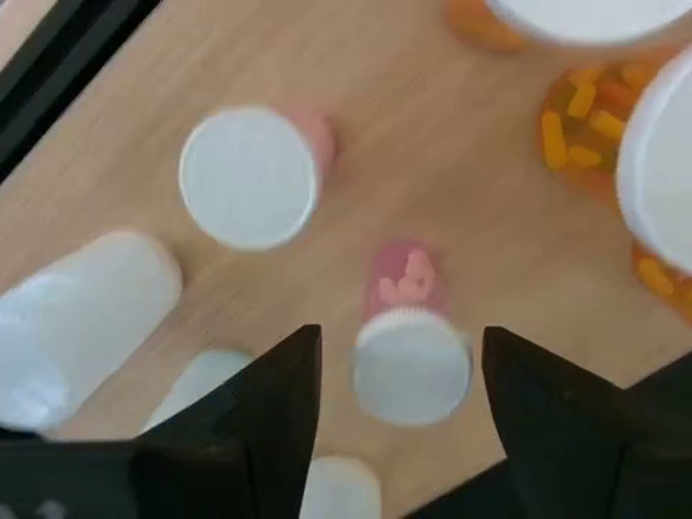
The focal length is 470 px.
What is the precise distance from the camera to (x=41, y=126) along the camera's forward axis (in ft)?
0.521

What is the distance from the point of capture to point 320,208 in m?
0.156

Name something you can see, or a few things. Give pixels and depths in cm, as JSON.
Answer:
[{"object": "small upright pink bottle", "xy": [410, 346], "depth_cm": 10.0}]

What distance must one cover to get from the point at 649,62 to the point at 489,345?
10.0 centimetres

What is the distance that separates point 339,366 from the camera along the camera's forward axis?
17.6cm

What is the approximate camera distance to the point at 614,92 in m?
0.130

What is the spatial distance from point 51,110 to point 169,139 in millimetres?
42

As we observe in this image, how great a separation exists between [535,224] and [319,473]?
0.412ft

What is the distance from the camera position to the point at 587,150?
13.7 cm

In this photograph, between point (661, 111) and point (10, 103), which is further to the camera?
point (10, 103)

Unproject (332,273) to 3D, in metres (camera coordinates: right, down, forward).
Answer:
(-0.005, 0.005, 0.164)

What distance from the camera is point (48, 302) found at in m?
0.114

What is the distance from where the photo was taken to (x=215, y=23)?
0.453 feet

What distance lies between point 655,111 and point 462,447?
0.493 feet

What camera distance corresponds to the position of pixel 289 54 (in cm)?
14.0

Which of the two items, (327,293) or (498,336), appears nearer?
(498,336)

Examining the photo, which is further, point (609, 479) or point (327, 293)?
point (327, 293)

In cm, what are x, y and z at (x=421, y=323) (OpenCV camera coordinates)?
(1.6, 1.4, 9.9)
